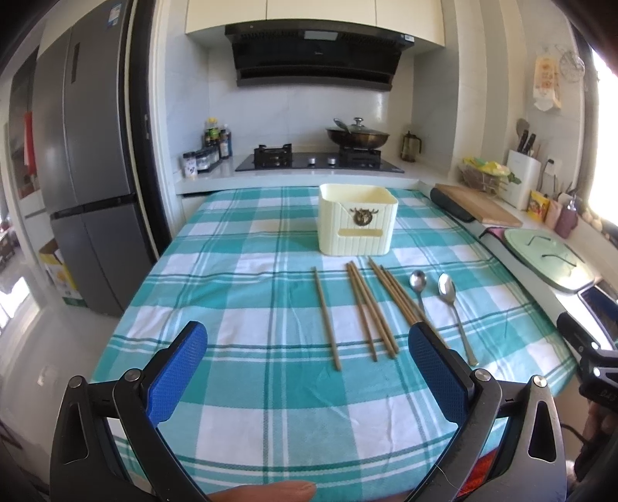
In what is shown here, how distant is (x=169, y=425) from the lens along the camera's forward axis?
19.5 centimetres

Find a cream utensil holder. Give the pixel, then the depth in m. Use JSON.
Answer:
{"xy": [357, 219], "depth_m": 0.457}

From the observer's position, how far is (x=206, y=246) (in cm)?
52.7

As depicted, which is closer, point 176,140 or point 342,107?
point 176,140

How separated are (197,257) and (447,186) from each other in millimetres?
862

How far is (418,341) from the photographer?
0.096 m

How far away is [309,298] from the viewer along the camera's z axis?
1.307 feet

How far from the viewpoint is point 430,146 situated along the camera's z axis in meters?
1.082

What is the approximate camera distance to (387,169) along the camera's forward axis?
976 mm

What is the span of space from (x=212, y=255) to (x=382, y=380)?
417 mm

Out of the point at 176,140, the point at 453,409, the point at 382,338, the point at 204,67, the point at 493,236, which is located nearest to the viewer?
the point at 453,409

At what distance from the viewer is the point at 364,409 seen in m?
0.232

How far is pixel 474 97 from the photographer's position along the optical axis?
73.1cm

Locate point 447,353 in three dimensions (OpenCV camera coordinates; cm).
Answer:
(5.5, 3.8, 7.6)

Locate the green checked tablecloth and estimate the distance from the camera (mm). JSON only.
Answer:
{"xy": [240, 294], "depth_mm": 403}

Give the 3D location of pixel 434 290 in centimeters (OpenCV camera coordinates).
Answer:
(24.6, 6.7, 41.0)

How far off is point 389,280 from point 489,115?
1.067 m

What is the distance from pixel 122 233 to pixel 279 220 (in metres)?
0.795

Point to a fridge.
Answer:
(89, 185)

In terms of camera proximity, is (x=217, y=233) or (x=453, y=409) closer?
(x=453, y=409)
